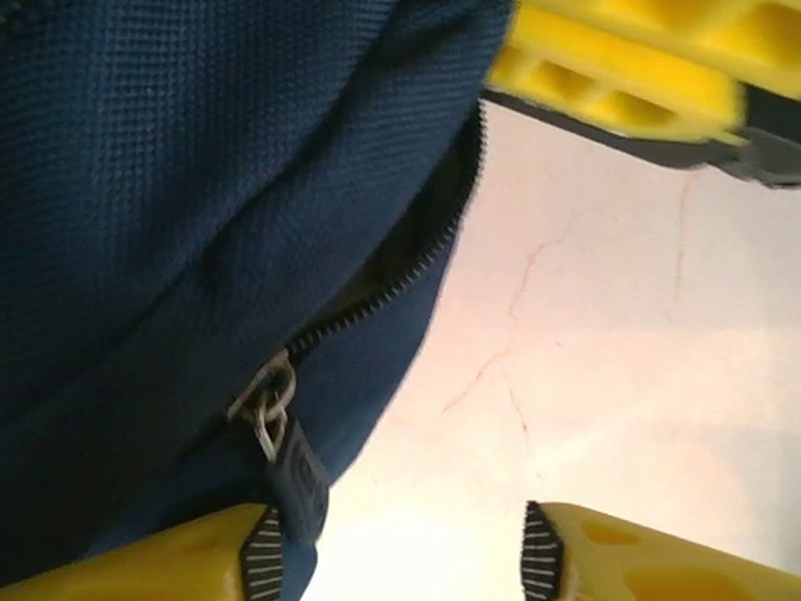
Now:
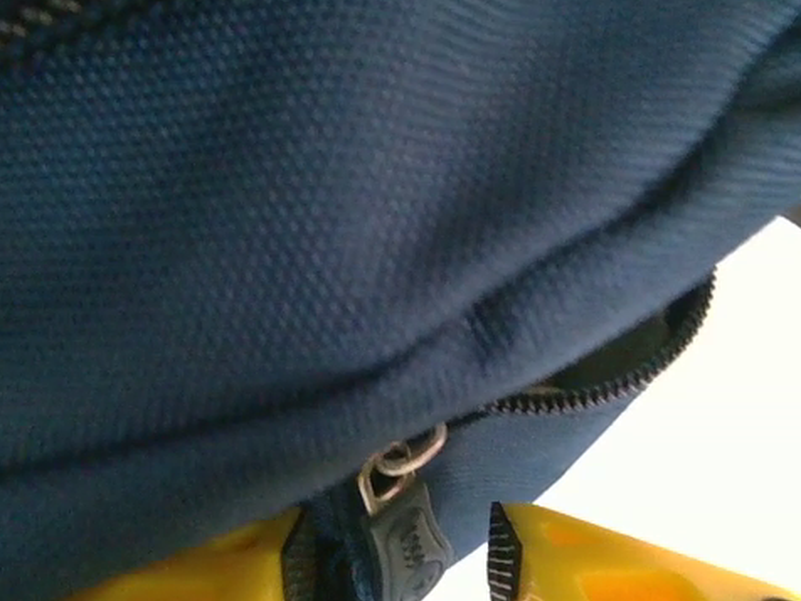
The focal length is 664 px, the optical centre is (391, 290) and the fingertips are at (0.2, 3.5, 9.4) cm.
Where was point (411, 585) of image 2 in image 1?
[316, 509]
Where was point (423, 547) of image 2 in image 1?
[313, 472]
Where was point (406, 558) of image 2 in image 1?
[307, 487]
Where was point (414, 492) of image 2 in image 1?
[292, 429]
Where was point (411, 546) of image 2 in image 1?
[307, 474]
